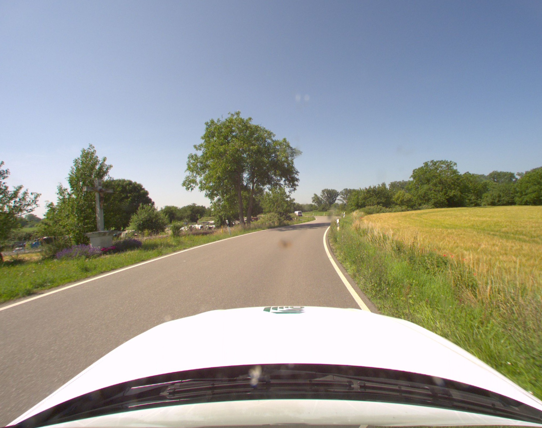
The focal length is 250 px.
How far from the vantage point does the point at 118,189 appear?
14209 millimetres

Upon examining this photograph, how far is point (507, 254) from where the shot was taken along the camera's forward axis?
8.44m

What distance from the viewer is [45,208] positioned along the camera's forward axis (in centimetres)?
1166

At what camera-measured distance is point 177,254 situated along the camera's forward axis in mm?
9267

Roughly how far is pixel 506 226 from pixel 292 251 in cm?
1989

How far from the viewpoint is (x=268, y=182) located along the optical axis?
103ft

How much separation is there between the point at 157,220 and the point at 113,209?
29.2 metres

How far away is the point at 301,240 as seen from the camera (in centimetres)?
1342

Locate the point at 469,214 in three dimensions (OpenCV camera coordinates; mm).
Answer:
(28686, 42, 35264)

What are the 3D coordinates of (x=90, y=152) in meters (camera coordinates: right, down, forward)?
(-9.22, -3.10, 13.17)

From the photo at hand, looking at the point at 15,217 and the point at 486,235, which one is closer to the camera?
the point at 15,217

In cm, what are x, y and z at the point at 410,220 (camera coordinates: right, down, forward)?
(1582, 77, 2786)

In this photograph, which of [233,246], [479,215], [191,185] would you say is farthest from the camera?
[479,215]

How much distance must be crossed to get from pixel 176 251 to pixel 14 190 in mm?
10499

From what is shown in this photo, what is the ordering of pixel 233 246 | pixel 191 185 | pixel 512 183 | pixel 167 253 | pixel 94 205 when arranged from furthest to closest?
pixel 512 183 → pixel 191 185 → pixel 94 205 → pixel 233 246 → pixel 167 253

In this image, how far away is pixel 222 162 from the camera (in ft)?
75.4

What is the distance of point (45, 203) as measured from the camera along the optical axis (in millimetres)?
11523

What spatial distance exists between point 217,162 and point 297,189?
35.3ft

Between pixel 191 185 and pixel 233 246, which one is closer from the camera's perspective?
pixel 233 246

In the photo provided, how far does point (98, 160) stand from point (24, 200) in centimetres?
416

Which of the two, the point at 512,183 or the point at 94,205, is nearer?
the point at 94,205

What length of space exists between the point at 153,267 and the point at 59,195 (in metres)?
9.26

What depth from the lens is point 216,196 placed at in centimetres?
2876
